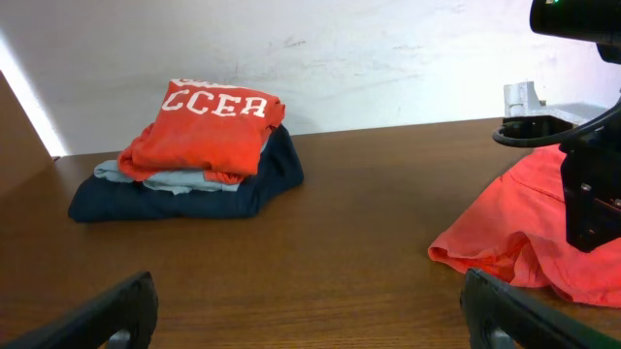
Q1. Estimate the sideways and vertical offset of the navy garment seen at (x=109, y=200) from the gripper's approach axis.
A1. 266 millimeters to the left, 138 millimeters down.

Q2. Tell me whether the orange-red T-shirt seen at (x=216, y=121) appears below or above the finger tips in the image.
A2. Above.

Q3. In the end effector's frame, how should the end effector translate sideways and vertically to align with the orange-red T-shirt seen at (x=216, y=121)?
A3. 127 millimeters to the left, 49 millimeters down.

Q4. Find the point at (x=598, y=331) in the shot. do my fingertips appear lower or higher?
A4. Higher.

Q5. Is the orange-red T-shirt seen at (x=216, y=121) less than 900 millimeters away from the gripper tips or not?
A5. Yes.

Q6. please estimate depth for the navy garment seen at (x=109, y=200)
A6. 410 millimeters.

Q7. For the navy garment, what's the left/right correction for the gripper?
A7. 266 millimeters to the left.

